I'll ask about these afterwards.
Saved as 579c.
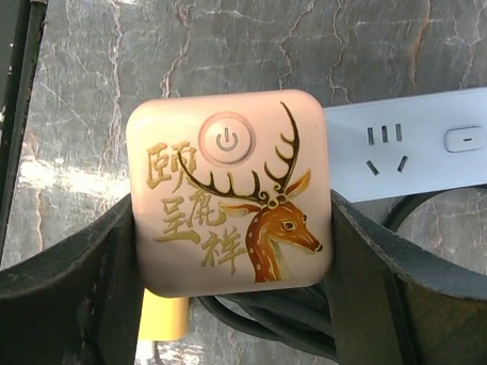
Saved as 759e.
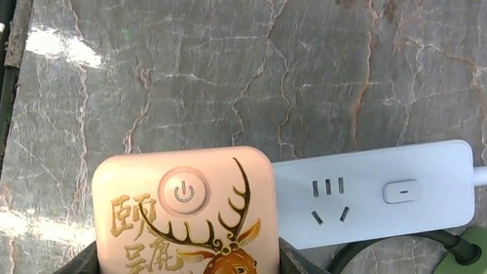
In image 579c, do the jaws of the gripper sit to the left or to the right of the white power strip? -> left
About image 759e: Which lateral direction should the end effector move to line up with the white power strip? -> right
